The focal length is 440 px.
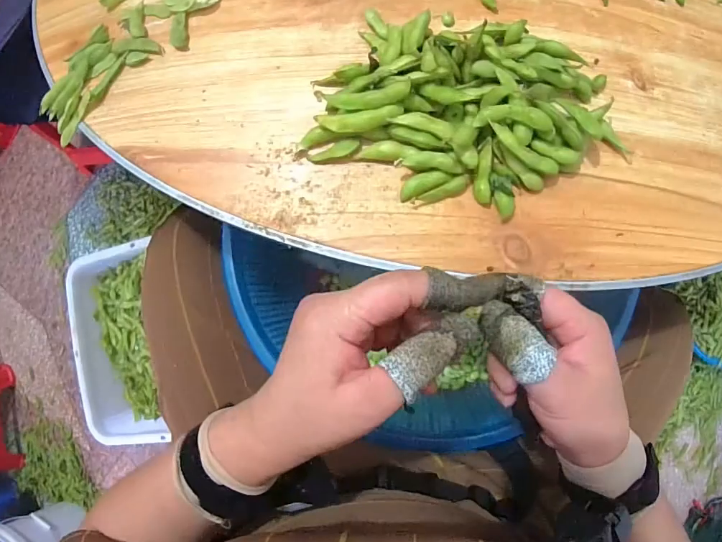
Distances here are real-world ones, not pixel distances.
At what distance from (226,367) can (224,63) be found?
266 mm

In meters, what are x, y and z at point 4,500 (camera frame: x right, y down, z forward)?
(-1.266, 0.768, 1.002)

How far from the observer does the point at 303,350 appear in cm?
20.7

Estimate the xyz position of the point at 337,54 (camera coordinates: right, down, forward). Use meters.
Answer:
(-0.018, -0.154, 0.289)

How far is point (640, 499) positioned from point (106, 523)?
1.198 ft

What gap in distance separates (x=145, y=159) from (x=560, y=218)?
29.2cm

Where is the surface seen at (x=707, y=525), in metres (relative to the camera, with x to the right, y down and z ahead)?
(1.018, 0.753, 0.843)

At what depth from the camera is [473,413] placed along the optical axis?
0.405 m

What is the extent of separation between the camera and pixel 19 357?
1.087 metres

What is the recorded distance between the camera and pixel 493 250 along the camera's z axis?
265 mm

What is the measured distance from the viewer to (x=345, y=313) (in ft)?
0.671

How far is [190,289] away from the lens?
0.404 m

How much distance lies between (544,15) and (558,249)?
18.7 centimetres

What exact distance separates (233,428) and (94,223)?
3.766 ft

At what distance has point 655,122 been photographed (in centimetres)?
26.6

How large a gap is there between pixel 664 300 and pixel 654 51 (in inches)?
9.81

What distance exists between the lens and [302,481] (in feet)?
0.879

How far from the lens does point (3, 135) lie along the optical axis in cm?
116.0
